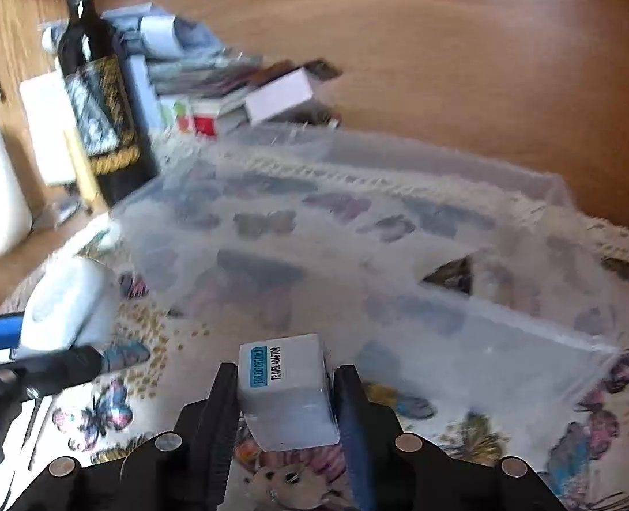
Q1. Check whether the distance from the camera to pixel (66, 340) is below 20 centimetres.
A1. yes

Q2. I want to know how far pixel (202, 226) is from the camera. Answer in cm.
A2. 29 centimetres

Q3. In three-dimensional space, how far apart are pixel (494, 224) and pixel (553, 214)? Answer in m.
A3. 0.07 metres

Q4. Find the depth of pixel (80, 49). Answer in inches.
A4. 9 inches

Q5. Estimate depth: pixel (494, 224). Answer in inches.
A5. 11 inches

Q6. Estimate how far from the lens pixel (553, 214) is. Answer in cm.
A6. 29 centimetres

